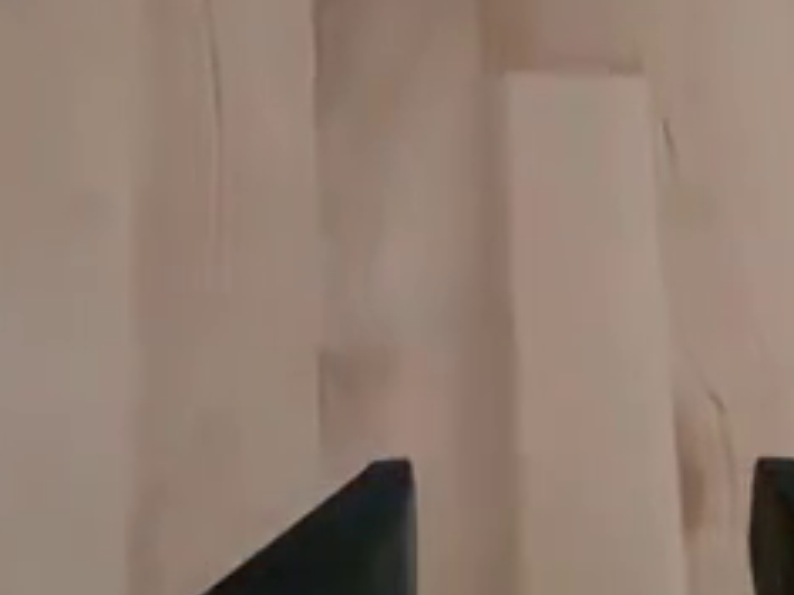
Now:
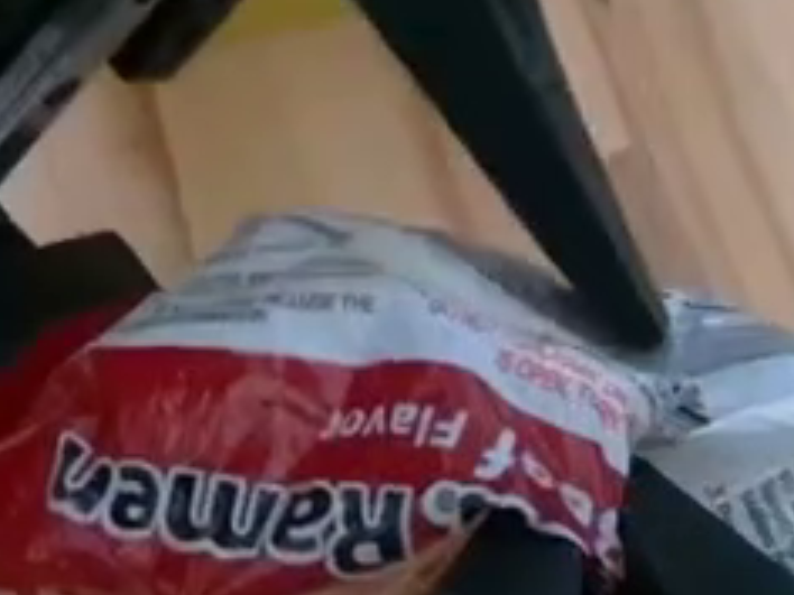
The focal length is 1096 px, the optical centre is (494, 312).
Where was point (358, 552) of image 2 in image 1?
out of view
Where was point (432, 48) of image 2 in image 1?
moved
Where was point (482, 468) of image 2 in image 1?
out of view
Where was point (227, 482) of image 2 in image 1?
out of view
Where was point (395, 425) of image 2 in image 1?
out of view
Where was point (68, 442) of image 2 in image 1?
out of view
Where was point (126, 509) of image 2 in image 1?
out of view
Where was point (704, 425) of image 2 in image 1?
out of view
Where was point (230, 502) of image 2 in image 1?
out of view
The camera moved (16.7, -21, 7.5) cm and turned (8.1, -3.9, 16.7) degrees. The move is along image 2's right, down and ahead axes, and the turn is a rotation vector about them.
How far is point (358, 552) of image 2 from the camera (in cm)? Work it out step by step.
In image 1: out of view, so can't triangulate
Estimated depth: about 9.2 cm
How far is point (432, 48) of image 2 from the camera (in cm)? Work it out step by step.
In image 1: it moved, so can't triangulate
Estimated depth: about 12.4 cm
